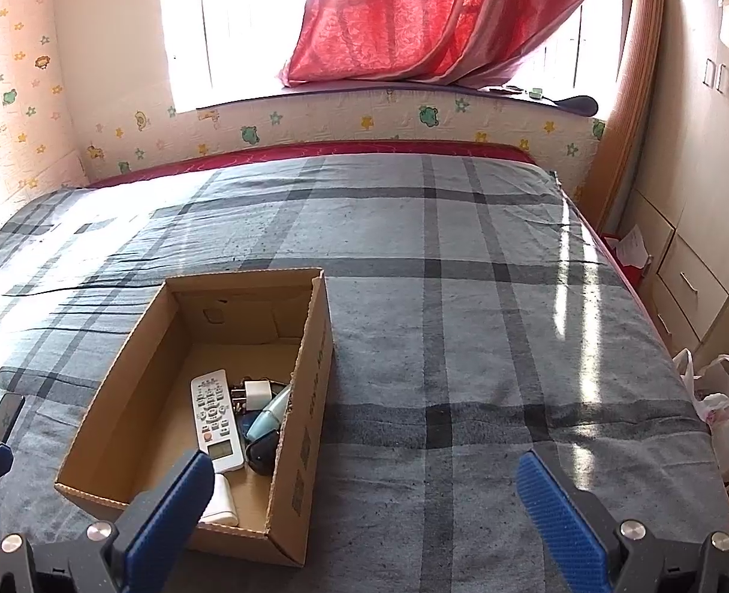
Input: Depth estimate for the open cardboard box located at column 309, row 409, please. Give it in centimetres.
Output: 33 centimetres or so.
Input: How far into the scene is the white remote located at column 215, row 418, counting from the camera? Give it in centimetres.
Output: I'd say 37 centimetres.
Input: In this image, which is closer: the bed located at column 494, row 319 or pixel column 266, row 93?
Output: The bed located at column 494, row 319.
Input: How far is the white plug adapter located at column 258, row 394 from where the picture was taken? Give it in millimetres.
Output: 385 millimetres, roughly.
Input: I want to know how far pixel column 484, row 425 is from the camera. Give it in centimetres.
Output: Roughly 36 centimetres from the viewpoint.
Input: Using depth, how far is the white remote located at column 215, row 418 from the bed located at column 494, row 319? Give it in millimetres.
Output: 388 millimetres
